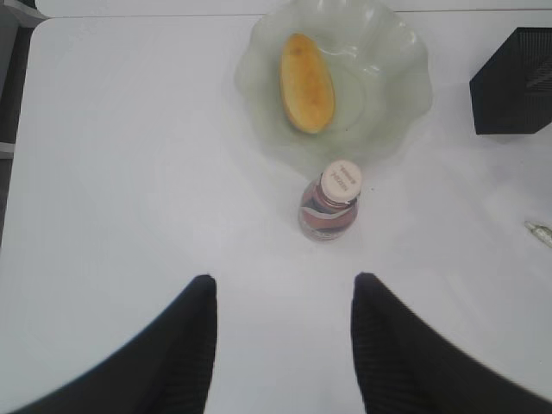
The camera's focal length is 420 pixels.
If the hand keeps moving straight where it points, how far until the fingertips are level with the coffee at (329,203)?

The coffee at (329,203): 22.1 centimetres.

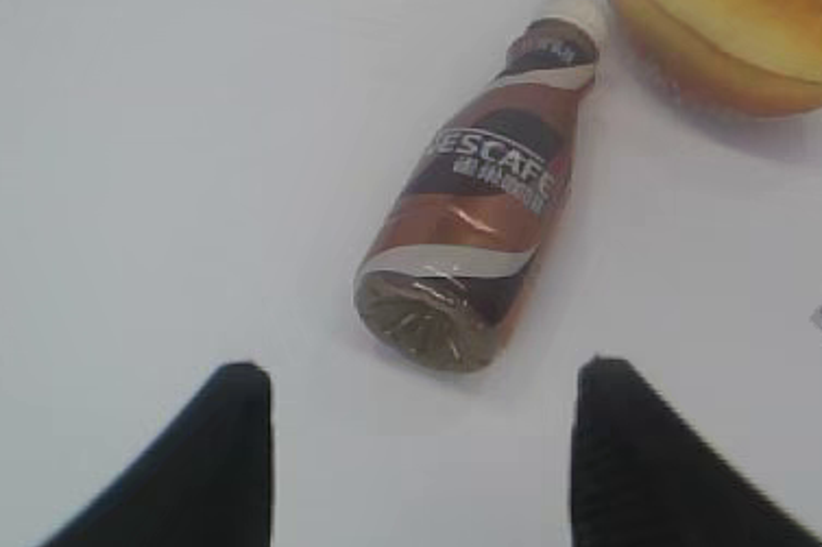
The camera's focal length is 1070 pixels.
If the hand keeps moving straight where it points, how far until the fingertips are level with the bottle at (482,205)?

The bottle at (482,205): 23.5 centimetres.

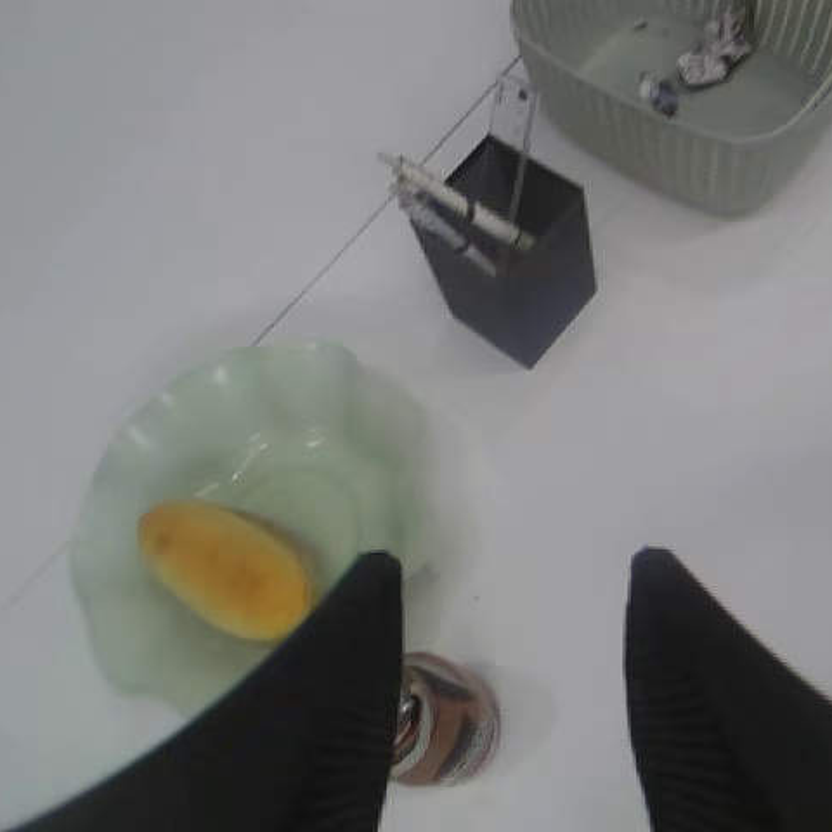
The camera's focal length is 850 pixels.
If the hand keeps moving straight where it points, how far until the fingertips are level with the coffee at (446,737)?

The coffee at (446,737): 19.1 centimetres.

